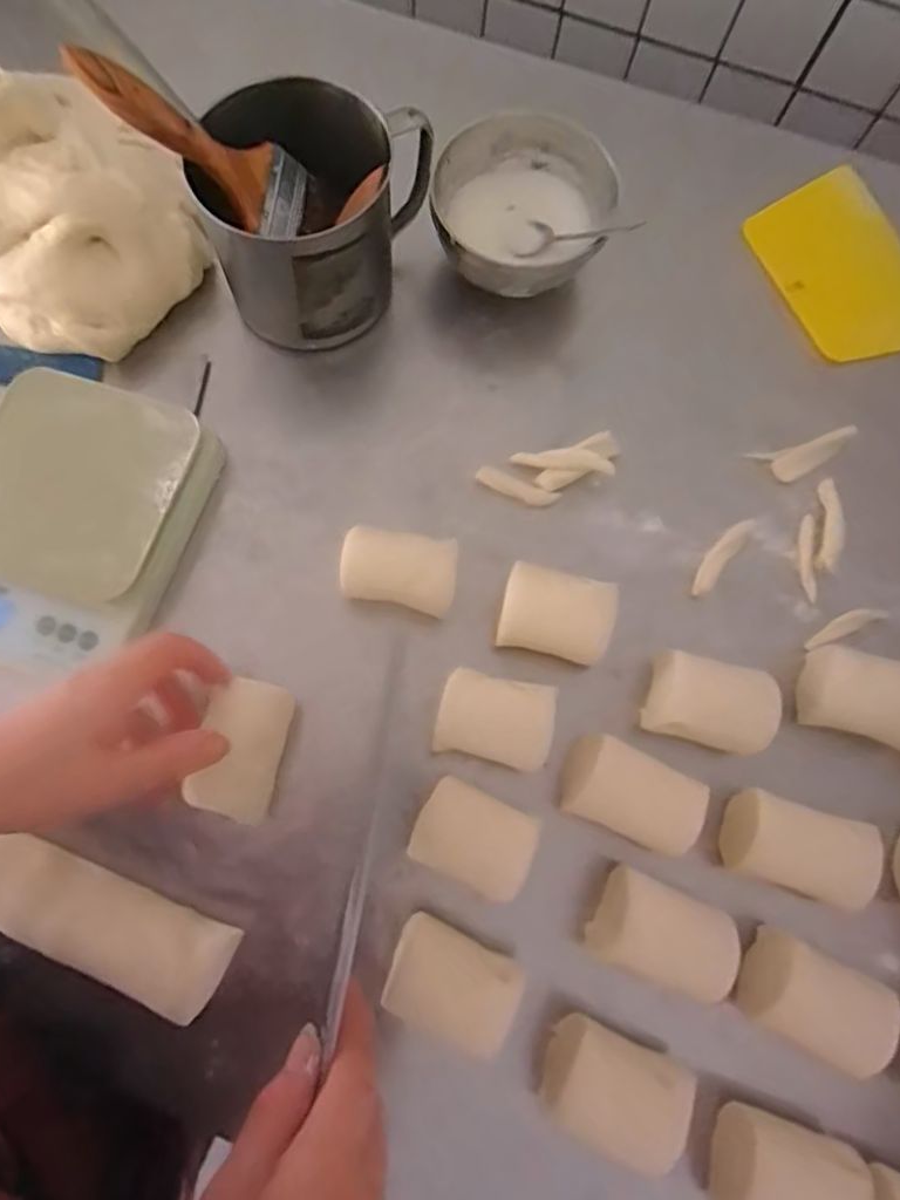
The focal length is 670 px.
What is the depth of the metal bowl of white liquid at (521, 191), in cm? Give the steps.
Endpoints: (428, 202), (619, 202)
True span ~ 13.6 cm
Apparent span = 619 - 428 = 191 px
Depth = focal length * true span / apparent span = 670 * 13.6 / 191 = 47.7 cm
